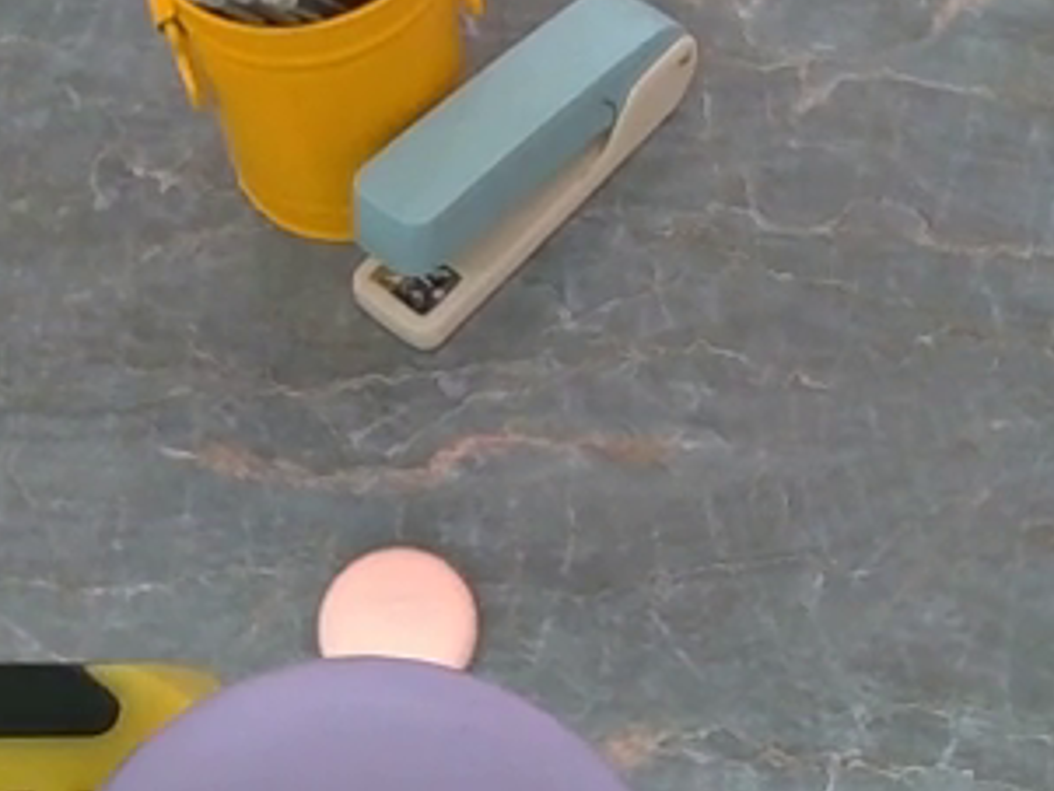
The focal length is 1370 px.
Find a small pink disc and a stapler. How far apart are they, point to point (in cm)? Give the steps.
Small pink disc: pixel (400, 600), depth ≈ 42.1 cm
Stapler: pixel (481, 180), depth ≈ 44.2 cm
Difference across the image ≈ 13.5 cm
Depth difference = 44.2 − 42.1 = 2.1 cm
Distance = √(difference across the image² + depth difference²) = √(13.5² + 2.1²) = 13.7 cm
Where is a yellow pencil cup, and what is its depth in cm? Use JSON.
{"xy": [309, 99], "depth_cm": 43.6}
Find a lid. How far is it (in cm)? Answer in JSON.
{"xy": [348, 789], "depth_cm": 9.9}
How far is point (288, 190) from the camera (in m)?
0.49
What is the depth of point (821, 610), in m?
0.43
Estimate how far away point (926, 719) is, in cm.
41.2
